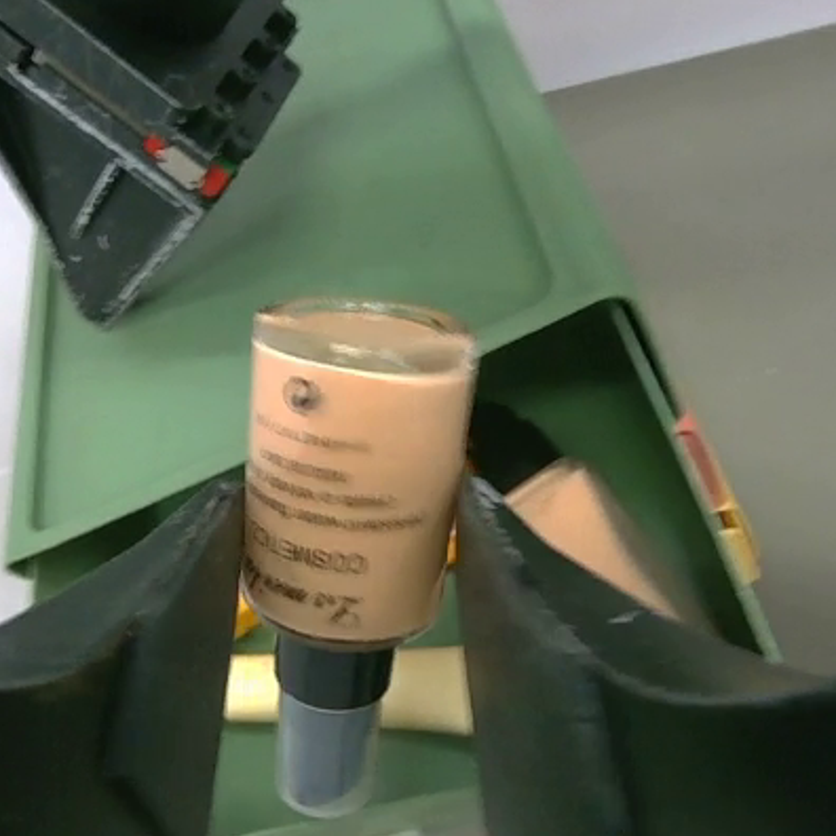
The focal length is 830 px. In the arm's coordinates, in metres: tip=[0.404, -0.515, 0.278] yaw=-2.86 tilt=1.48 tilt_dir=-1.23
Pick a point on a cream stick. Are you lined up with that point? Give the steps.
Cream stick: pixel (438, 685)
Spot straight below the gripper: (345, 500)
Offset right in the picture ≈ -0.028 m (as if seen from straight overhead; perspective puts the point's pixel right of the landing spot)
Offset up in the picture ≈ -0.009 m
Picture right, in the arm's axes = (cos(yaw), sin(yaw)) = (cos(-2.86), sin(-2.86)) = (-0.961, -0.278)
Picture up, in the arm's axes = (-sin(yaw), cos(yaw)) = (0.278, -0.961)
Move = offset right × picture right + offset up × picture up = -0.028 × (-0.961, -0.278) + (-0.009) × (0.278, -0.961) = (0.024, 0.016) m
Target = tip + move = (0.404, -0.515) + (0.024, 0.016) = (0.428, -0.499) m
Distance to move = √(0.024² + 0.016²) = 0.029 m
Lined up (within 0.02 m)? 0.029 ≥ 0.02, so no
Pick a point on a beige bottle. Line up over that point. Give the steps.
Beige bottle: pixel (355, 478)
Spot straight below the gripper: (345, 500)
Offset right in the picture ≈ 0.013 m
Offset up in the picture ≈ -0.008 m (as if seen from straight overhead; perspective puts the point's pixel above the landing spot)
Picture right, in the arm's axes = (cos(yaw), sin(yaw)) = (cos(-2.86), sin(-2.86)) = (-0.961, -0.278)
Picture up, in the arm's axes = (-sin(yaw), cos(yaw)) = (0.278, -0.961)
Move = offset right × picture right + offset up × picture up = 0.013 × (-0.961, -0.278) + (-0.008) × (0.278, -0.961) = (-0.015, 0.004) m
Target = tip + move = (0.404, -0.515) + (-0.015, 0.004) = (0.389, -0.511) m
Distance to move = √((-0.015)² + 0.004²) = 0.016 m
Lined up to begin with (within 0.02 m)? 0.016 < 0.02, so yes
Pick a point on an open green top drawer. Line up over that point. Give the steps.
Open green top drawer: pixel (615, 435)
Spot straight below the gripper: (345, 500)
Offset right in the picture ≈ 0.032 m
Offset up in the picture ≈ 0.044 m
Picture right, in the arm's axes = (cos(yaw), sin(yaw)) = (cos(-2.86), sin(-2.86)) = (-0.961, -0.278)
Picture up, in the arm's axes = (-sin(yaw), cos(yaw)) = (0.278, -0.961)
Move = offset right × picture right + offset up × picture up = 0.032 × (-0.961, -0.278) + 0.044 × (0.278, -0.961) = (-0.019, -0.051) m
Target = tip + move = (0.404, -0.515) + (-0.019, -0.051) = (0.385, -0.566) m
Distance to move = √((-0.019)² + (-0.051)²) = 0.054 m
Lined up to begin with (within 0.02 m)? 0.054 ≥ 0.02, so no
